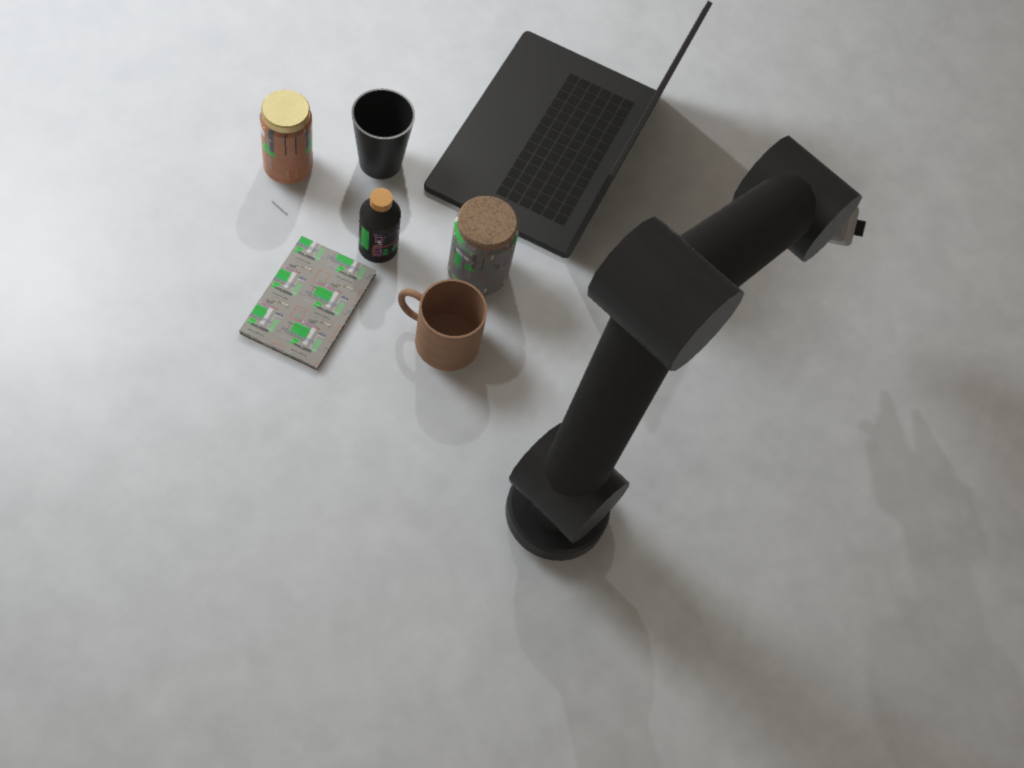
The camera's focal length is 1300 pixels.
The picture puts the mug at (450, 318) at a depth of 181 cm.
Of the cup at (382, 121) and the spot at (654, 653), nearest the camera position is the spot at (654, 653).
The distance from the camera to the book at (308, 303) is 178 cm.
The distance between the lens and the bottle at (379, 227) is 176 cm.
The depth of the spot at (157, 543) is 161 cm.
